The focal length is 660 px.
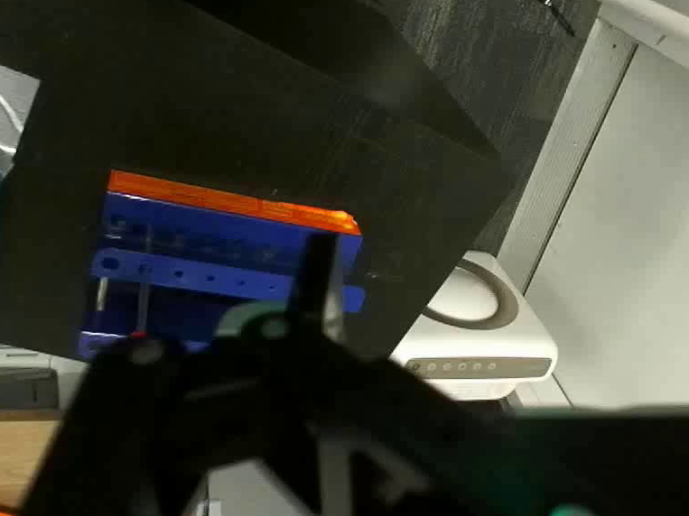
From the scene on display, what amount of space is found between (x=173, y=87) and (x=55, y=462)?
1.299 feet

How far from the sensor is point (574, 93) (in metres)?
1.39

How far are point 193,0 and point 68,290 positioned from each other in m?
0.24

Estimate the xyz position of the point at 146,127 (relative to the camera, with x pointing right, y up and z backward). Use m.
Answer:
(-0.133, 0.089, -0.464)

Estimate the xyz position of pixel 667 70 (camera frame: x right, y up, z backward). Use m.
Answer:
(0.619, 0.359, -1.200)

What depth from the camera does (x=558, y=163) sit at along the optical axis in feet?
4.79

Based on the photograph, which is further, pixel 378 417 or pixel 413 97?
pixel 413 97

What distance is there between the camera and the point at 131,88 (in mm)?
448

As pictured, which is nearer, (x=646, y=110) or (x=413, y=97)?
(x=413, y=97)

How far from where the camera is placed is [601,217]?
4.570 ft

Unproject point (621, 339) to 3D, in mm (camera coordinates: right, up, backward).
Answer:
(584, -173, -1351)

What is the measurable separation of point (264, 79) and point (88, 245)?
18.3cm

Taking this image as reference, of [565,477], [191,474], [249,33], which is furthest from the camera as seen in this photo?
[249,33]

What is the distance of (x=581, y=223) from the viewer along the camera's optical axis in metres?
1.46

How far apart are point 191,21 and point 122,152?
0.10 m

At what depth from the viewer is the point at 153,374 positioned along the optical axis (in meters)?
0.10

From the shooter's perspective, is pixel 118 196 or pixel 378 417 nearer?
pixel 378 417

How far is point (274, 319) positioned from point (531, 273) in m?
1.57

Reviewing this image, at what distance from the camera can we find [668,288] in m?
1.22

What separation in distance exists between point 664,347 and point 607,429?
1294mm

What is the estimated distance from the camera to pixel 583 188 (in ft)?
4.74

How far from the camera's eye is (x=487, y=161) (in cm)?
51.8

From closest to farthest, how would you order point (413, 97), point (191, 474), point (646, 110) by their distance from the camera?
point (191, 474) < point (413, 97) < point (646, 110)
